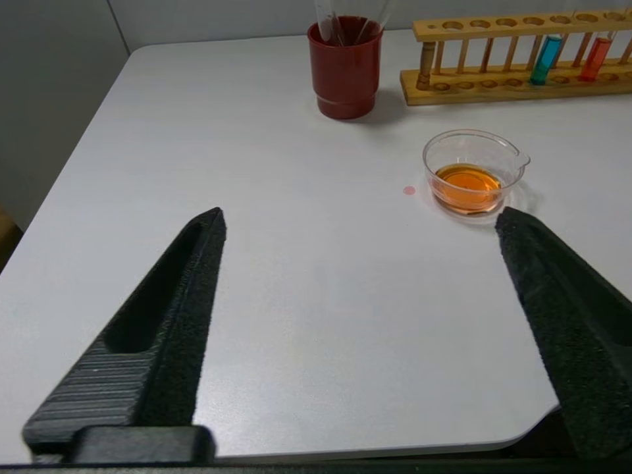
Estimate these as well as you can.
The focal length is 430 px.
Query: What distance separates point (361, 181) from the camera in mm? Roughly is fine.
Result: 423
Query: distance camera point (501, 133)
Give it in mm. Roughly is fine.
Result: 457
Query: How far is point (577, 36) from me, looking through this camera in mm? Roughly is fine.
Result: 582
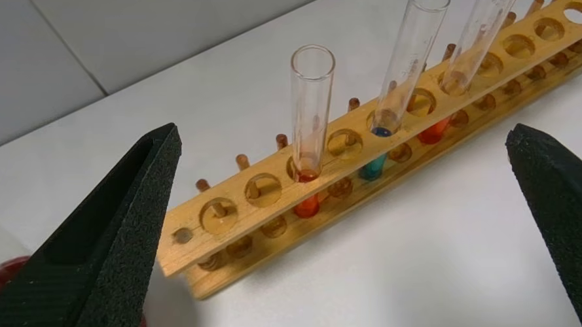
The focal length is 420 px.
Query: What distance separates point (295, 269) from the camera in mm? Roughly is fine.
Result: 325
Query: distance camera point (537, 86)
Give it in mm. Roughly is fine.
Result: 368
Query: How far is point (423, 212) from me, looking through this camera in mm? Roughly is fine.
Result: 335
